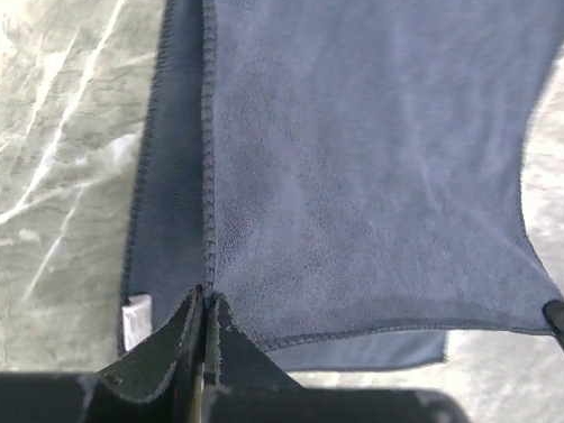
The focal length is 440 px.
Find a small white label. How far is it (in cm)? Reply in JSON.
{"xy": [139, 310], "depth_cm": 22.4}
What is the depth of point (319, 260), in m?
0.26
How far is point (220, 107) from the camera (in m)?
0.21
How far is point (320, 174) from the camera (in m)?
0.25
